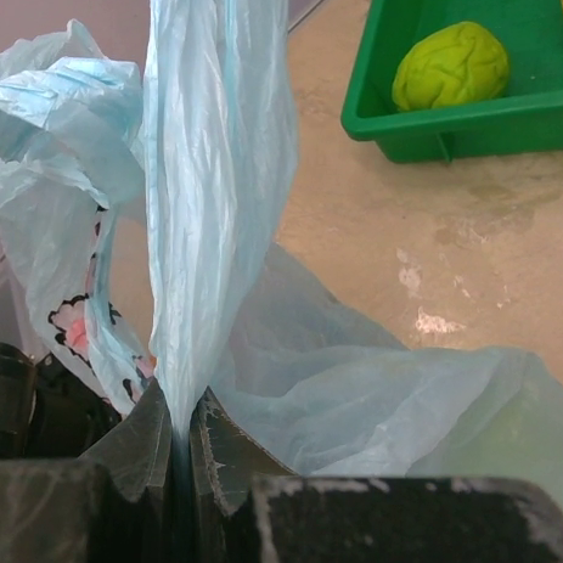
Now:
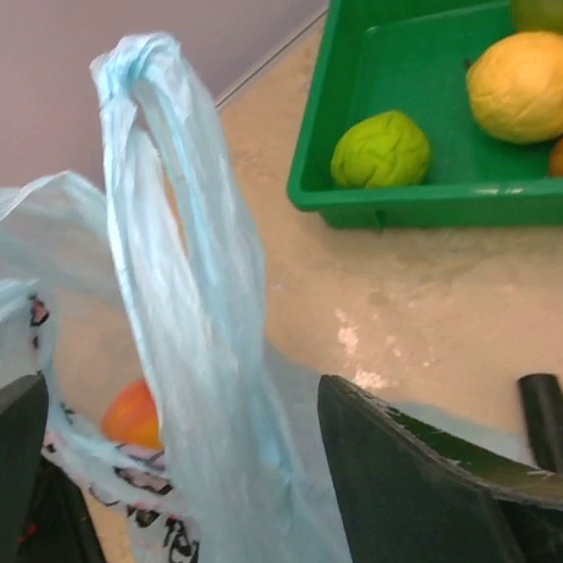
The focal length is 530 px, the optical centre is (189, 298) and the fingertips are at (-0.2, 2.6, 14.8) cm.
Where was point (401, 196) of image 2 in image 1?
[473, 113]
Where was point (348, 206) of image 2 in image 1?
[409, 129]
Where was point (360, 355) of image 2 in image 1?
[423, 297]
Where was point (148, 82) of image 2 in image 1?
out of view
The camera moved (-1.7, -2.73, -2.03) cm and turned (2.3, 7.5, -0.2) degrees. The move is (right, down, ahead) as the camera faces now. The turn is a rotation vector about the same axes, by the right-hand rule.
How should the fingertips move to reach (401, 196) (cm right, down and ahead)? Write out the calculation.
Match in image 1: (473, 113)
Lens distortion: small
Corrected for the turn = (473, 113) rotated by (-2.3, -7.5, 0.2) degrees = (387, 147)
Shift in y = 147 - 196 = -49 px
Pixels from centre = 147 - 298 = -151 px
Depth = (focal length · move down - pixels from centre · move ahead) / shift = (530 · (-2.73) - (-151) · (-2.03)) / (-49) = (-1446.9 - 306.53) / (-49) = -1753.43 / (-49) = 35.8 cm
Right of the camera = (x - centre x) · depth / focal length = (401 - 189) · 35.8 / 530 = 14.3 cm
Down from the camera = (y - centre y) · depth / focal length = (196 - 298) · 35.8 / 530 = -6.9 cm
From the fingertips = (right, down, depth) - fingertips = (14.3, -6.9, 35.8) - (-0.2, 2.6, 14.8) = (14.5, -9.5, 21.0) cm
Would the fingertips close on that exact spot? no
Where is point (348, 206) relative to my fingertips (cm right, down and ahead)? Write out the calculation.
Match in image 1: (409, 129)
Lens distortion: small
Corrected for the turn = (409, 129) rotated by (-2.3, -7.5, 0.2) degrees = (330, 160)
Shift in y = 160 - 206 = -46 px
Pixels from centre = 160 - 298 = -138 px
Depth = (focal length · move down - pixels from centre · move ahead) / shift = (530 · (-2.73) - (-138) · (-2.03)) / (-46) = (-1446.9 - 280.14) / (-46) = -1727.04 / (-46) = 37.5 cm
Right of the camera = (x - centre x) · depth / focal length = (348 - 189) · 37.5 / 530 = 11.2 cm
Down from the camera = (y - centre y) · depth / focal length = (206 - 298) · 37.5 / 530 = -6.5 cm
From the fingertips = (right, down, depth) - fingertips = (11.2, -6.5, 37.5) - (-0.2, 2.6, 14.8) = (11.4, -9.1, 22.7) cm
Would the fingertips close on that exact spot? no
